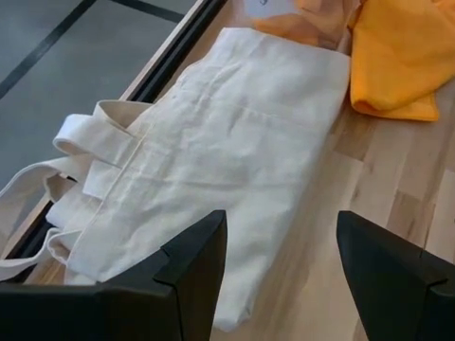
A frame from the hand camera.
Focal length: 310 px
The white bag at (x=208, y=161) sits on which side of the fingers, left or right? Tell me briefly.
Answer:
Left.
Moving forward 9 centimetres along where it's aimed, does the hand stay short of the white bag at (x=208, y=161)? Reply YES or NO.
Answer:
YES
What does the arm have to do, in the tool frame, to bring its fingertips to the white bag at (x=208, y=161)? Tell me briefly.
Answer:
It's 6.2 centimetres left, 4.1 centimetres down and 20.3 centimetres forward.
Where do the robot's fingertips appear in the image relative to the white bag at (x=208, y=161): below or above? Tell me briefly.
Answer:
In the image, the robot's fingertips are below the white bag at (x=208, y=161).
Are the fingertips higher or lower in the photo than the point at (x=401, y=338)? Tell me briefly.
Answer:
In the photo, the fingertips appear higher than the point at (x=401, y=338).
